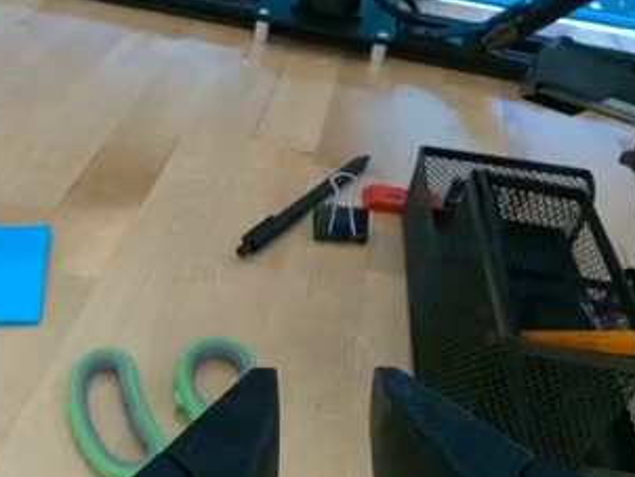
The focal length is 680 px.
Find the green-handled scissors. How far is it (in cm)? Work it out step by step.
Location: (106, 360)
Endpoints: (71, 430), (146, 401)
Apparent size = sqrt((146 - 71)^2 + (430 - 401)^2) = 80 px
True size: about 3.4 cm
Depth = focal length * true size / apparent size = 680 * 3.4 / 80 = 28.9 cm
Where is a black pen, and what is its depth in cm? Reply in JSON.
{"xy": [270, 227], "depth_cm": 40.4}
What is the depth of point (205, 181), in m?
0.445
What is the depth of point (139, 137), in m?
0.478
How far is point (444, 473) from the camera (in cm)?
7.2
